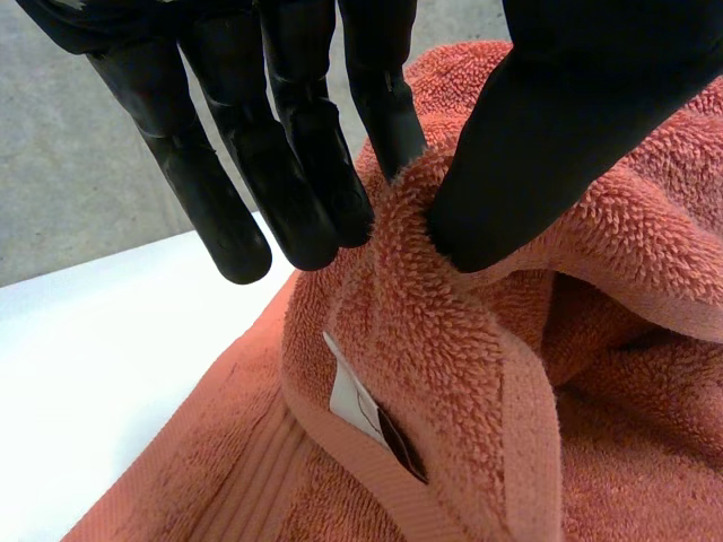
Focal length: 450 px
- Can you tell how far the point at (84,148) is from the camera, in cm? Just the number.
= 55.1
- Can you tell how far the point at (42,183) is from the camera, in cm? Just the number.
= 53.5
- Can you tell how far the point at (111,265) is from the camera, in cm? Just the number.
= 52.7
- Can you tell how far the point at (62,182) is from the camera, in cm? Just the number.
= 54.7
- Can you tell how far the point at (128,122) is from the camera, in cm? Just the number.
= 57.1
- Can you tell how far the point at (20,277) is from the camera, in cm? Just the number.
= 54.4
